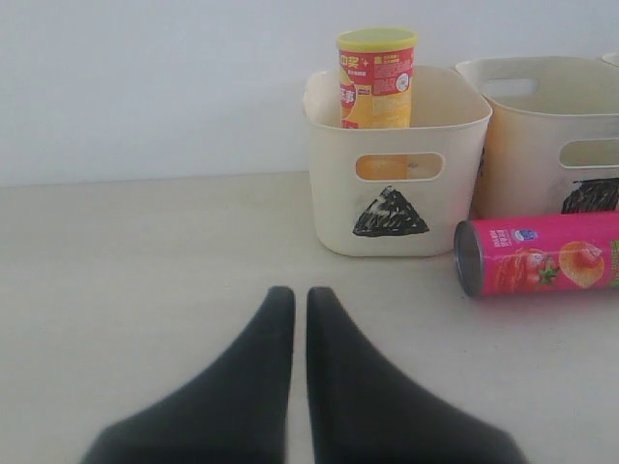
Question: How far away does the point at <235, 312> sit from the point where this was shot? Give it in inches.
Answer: Roughly 16.8 in

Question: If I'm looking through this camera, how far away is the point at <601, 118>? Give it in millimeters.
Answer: Roughly 410 mm

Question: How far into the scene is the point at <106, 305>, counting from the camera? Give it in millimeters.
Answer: Roughly 443 mm

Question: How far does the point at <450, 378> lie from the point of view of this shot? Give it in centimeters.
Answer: Roughly 35.3 cm

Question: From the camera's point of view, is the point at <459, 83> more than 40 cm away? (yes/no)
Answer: Yes

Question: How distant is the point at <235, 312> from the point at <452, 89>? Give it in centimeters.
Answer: Roughly 36.3 cm

